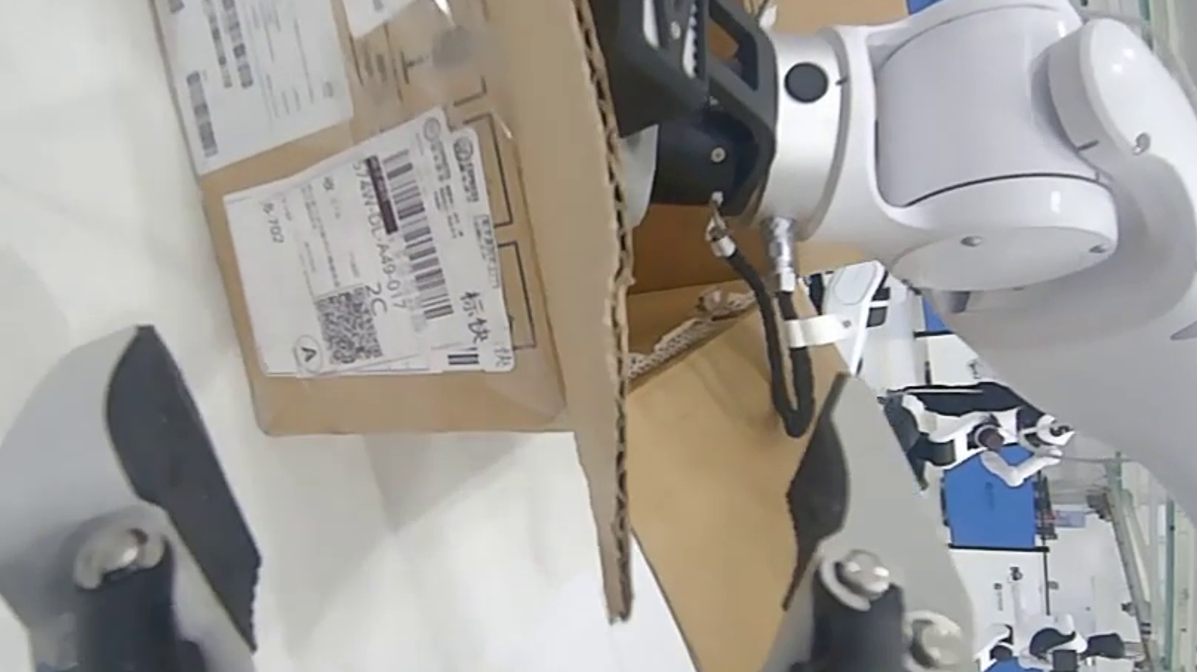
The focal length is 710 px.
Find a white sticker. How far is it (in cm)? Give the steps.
Position in the image: (371, 256)
Edges: (346, 151), (394, 370)
Span in pixels = √((394 - 346)² + (370 - 151)²) = 224 px
True span ≈ 7.6 cm
Distance from the camera = focal length × true span / span in pixels = 710 × 7.6 / 224 = 24.1 cm
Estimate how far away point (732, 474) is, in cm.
27.6
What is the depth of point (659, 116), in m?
0.18
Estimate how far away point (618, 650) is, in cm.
173.3
